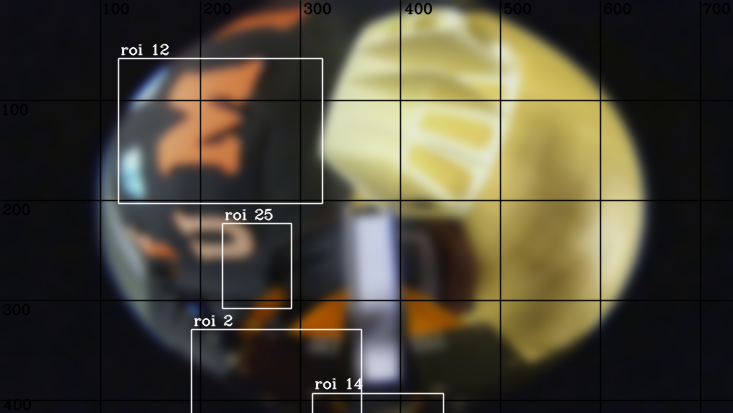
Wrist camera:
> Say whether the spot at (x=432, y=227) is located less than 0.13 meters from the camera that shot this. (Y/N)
N.
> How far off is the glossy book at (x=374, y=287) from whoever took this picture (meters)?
About 0.118 meters.
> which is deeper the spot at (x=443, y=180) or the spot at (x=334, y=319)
The spot at (x=443, y=180).
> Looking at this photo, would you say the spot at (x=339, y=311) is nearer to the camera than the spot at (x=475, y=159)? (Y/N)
Y.
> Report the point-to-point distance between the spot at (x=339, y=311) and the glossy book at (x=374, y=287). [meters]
About 0.031 meters.
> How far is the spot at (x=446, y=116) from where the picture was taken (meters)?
About 0.265 meters.
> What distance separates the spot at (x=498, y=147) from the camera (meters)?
About 0.189 meters.
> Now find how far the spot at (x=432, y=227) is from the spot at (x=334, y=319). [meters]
About 0.192 meters.
